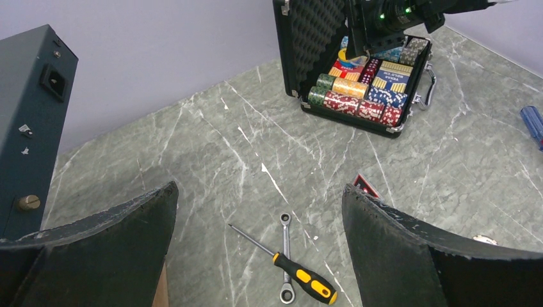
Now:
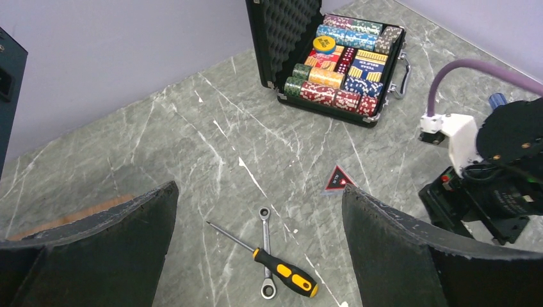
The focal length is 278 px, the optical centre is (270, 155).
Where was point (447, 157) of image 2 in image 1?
[473, 169]
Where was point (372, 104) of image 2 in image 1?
[396, 115]
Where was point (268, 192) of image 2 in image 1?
[289, 198]
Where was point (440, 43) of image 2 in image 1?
[468, 55]
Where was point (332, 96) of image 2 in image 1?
[355, 106]
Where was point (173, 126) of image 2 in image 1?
[200, 131]
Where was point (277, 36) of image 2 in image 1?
[303, 47]
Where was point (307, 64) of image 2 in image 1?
[331, 75]
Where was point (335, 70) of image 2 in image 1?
[359, 81]
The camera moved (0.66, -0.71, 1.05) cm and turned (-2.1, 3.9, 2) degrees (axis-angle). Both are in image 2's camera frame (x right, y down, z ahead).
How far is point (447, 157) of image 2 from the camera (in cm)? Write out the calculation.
Match in image 1: (473, 169)
Lens distortion: small
Corrected for the turn = (473, 169) rotated by (2.1, -3.9, -2) degrees = (445, 152)
Parallax in y = 152 - 157 = -5 px, too small to triangulate
Depth ~ 49.2 cm
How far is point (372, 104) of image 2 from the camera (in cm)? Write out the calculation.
Match in image 1: (396, 115)
Lens distortion: small
Corrected for the turn = (396, 115) rotated by (2.1, -3.9, -2) degrees = (373, 102)
Parallax in y = 102 - 104 = -2 px, too small to triangulate
Depth ~ 51.1 cm
